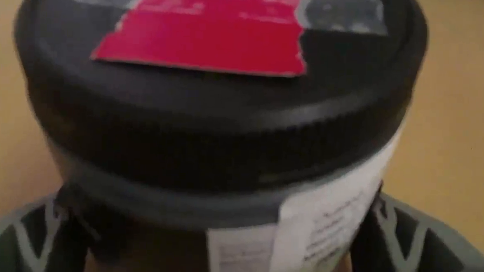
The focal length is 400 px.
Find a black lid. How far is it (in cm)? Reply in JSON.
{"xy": [172, 128], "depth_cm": 4.8}
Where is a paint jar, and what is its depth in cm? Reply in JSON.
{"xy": [219, 193], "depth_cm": 5.4}
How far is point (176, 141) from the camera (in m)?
0.049
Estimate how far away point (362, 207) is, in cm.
7.4
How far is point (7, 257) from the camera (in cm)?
7.9
